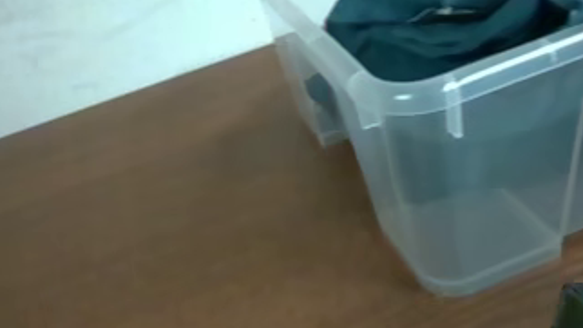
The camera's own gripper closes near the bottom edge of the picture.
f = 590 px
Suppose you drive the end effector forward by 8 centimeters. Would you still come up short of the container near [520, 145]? yep
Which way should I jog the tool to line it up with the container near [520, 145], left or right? right
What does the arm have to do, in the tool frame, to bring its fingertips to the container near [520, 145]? right: 11.0 centimeters / down: 5.6 centimeters / forward: 15.4 centimeters
